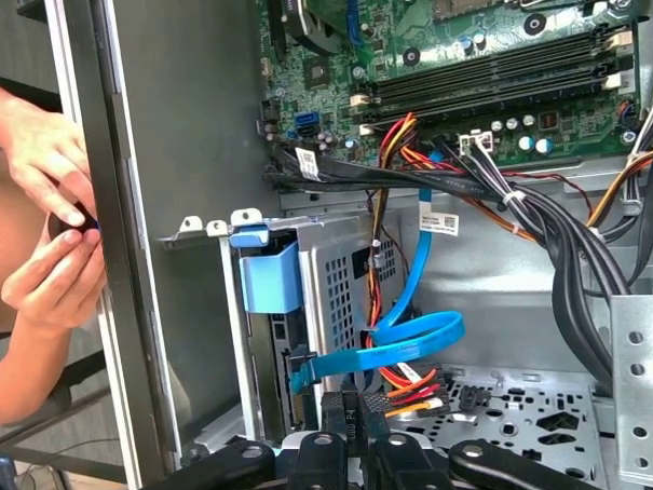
Q: farther from camera: the surface at [518, 315] or the surface at [388, 331]? Reply in plain English.
A: The surface at [518, 315] lies farther out.
Q: How far is the white tag @ [438, 221] away from the surface at [604, 409]? Measure in metres. Round it. Reply in plain English.
A: Approximately 0.15 metres.
Q: Of the white tag @ [438, 221] and the surface at [651, 202], which lies nearer to the camera? Reply in plain English.
A: That would be the surface at [651, 202].
Q: Camera-to-surface at [339, 409] range? Measure in metres. Round it. Reply in plain English.
A: Maybe 0.14 metres.
